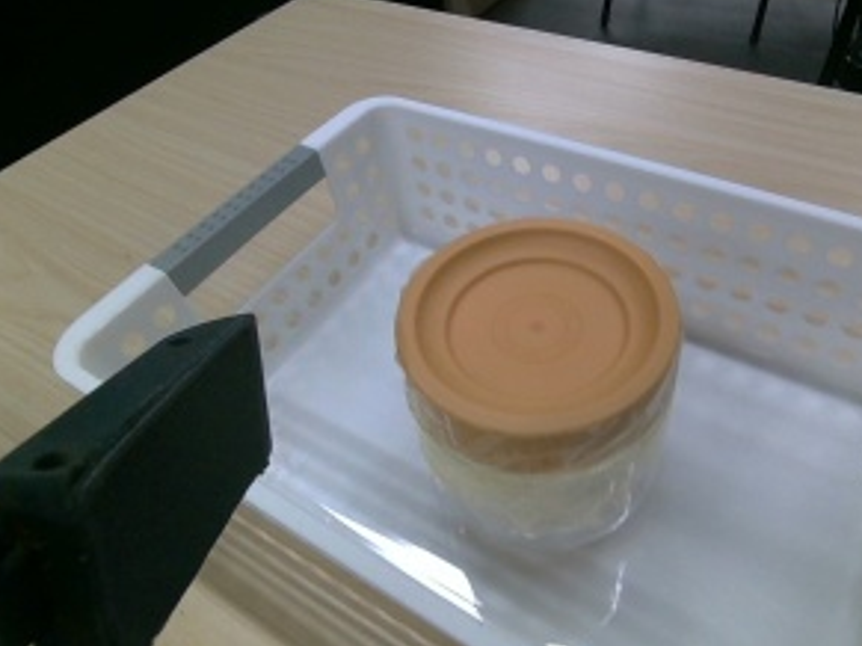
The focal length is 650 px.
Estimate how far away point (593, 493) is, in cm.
17.9
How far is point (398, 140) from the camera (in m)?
0.299
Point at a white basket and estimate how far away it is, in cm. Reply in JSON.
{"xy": [765, 558], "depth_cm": 21.5}
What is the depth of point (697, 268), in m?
0.257
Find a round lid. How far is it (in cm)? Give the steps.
Position in the image: (537, 318)
Edge pixels: (398, 328), (679, 328)
Span in the image = 679 − 398 = 281 px
True span ≈ 7.7 cm
Depth = focal length × true span ÷ span in the image = 650 × 7.7 ÷ 281 = 17.8 cm
